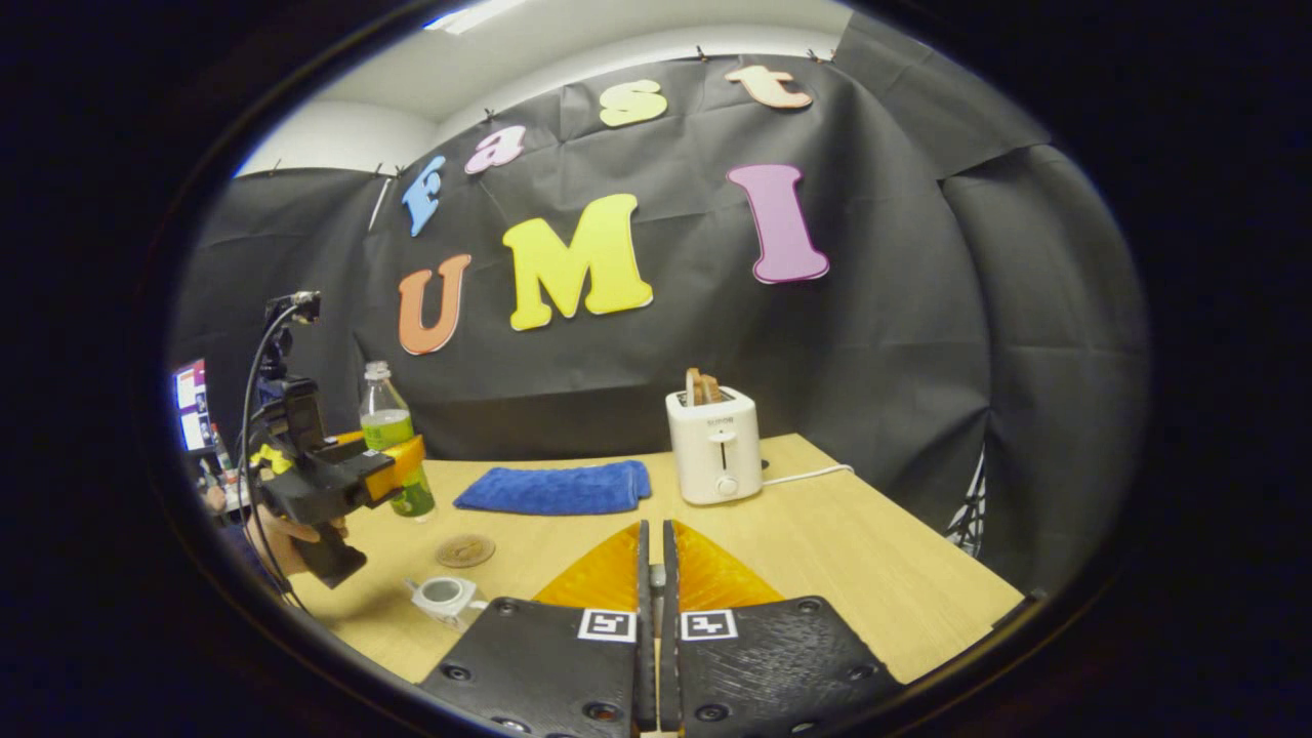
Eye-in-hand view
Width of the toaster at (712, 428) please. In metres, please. 0.119 metres
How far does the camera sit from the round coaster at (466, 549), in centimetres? 34.0 centimetres
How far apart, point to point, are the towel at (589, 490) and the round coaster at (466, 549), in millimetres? 239 millimetres
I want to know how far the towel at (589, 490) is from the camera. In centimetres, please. 51.7 centimetres
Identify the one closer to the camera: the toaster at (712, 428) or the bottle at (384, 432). the bottle
